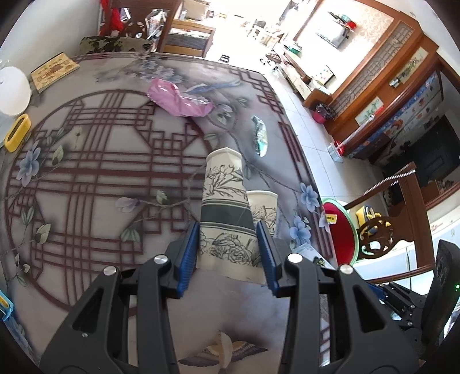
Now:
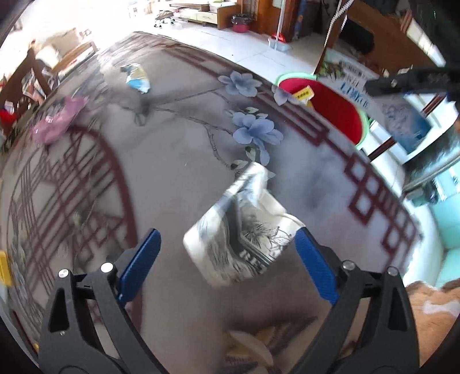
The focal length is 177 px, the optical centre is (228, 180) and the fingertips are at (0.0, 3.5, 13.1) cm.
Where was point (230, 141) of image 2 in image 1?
[287, 231]
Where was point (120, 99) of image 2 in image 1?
[238, 139]
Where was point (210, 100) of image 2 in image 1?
[290, 196]
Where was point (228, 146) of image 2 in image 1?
[285, 233]
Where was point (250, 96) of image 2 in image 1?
[309, 210]
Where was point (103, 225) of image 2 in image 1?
[186, 221]
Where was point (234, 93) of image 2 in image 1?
[303, 202]
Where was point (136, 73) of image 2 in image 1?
[263, 137]
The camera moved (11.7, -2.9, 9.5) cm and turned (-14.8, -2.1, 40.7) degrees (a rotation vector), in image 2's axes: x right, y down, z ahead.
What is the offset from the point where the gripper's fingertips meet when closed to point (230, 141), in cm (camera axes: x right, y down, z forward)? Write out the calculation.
Match in image 1: (287, 231)
Lens distortion: too large to triangulate
Depth ≈ 19.2 cm
Right of the camera = (x - centre x) × depth / focal length = (230 - 228) × 19.2 / 177 = 0.2 cm
Down from the camera = (y - centre y) × depth / focal length = (141 - 180) × 19.2 / 177 = -4.2 cm
Offset = (right, down, depth) - fingertips = (0.2, -4.2, 19.2) - (0.0, 3.5, 13.1) = (0.2, -7.7, 6.1) cm
Between the fingers? no
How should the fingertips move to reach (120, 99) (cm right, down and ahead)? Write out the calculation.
Match in image 1: (238, 139)
Lens distortion: too large to triangulate
Depth ≈ 22.3 cm
Right of the camera ≈ -17.3 cm
Down from the camera ≈ -13.0 cm
Offset = (right, down, depth) - fingertips = (-17.3, -13.0, 22.3) - (0.0, 3.5, 13.1) = (-17.3, -16.5, 9.2) cm
Between the fingers? no
